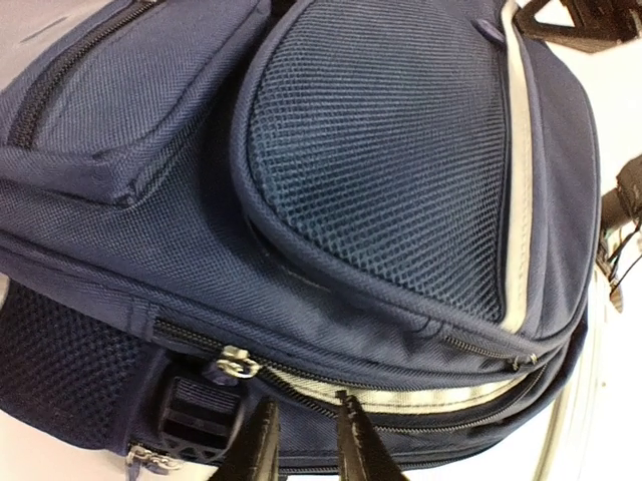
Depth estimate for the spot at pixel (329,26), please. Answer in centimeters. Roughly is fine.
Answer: Around 11 cm.
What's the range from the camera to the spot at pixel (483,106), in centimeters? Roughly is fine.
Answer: Around 13 cm.
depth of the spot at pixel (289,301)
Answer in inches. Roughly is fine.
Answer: Around 4 in.
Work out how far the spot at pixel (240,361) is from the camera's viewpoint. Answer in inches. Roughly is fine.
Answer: Around 4 in.
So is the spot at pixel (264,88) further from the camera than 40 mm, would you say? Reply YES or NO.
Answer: YES.
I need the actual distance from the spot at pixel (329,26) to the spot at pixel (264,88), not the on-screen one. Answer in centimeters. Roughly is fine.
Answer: Around 5 cm.
